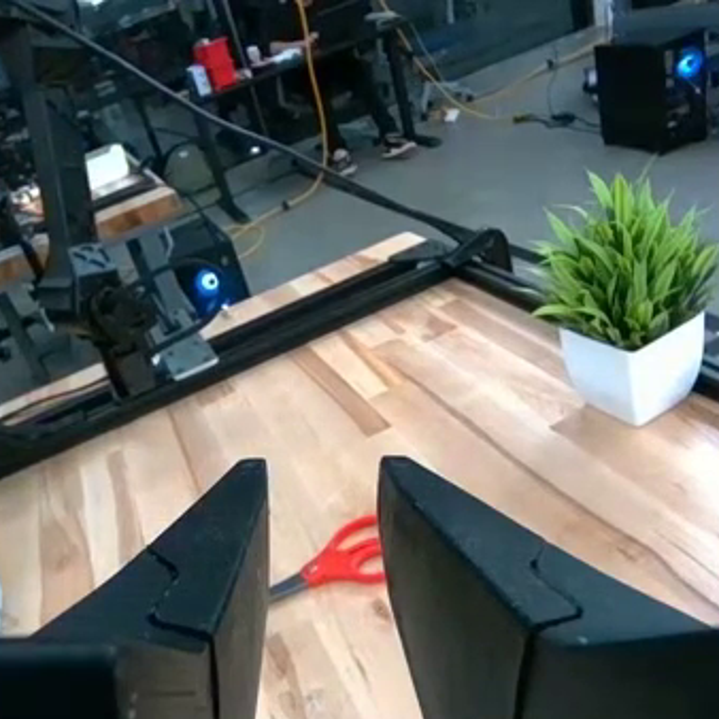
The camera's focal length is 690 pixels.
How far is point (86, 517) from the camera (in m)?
0.60
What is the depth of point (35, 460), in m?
0.72
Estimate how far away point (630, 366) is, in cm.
46.1
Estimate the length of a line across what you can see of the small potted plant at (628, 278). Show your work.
Physical span: about 15.0 cm
Endpoints: (586, 399), (656, 200)
Apparent span = sqrt((656 - 586)^2 + (399 - 200)^2) = 211 px
